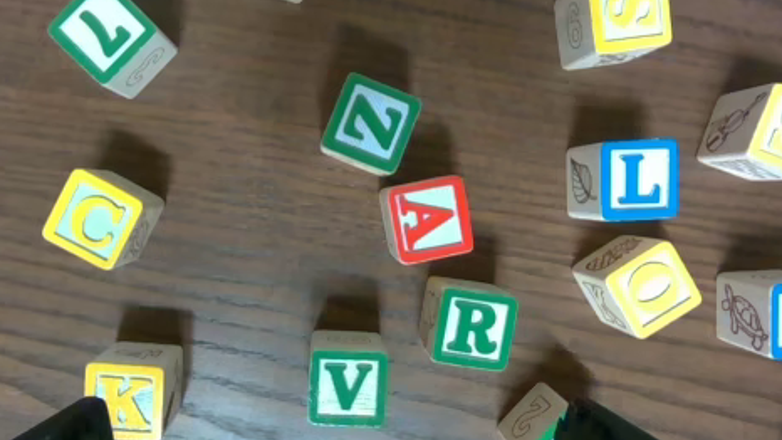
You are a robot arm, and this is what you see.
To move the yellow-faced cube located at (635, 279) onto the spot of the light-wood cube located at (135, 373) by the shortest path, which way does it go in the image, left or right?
Left.
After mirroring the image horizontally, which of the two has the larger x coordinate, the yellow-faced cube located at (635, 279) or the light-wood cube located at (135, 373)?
The light-wood cube.
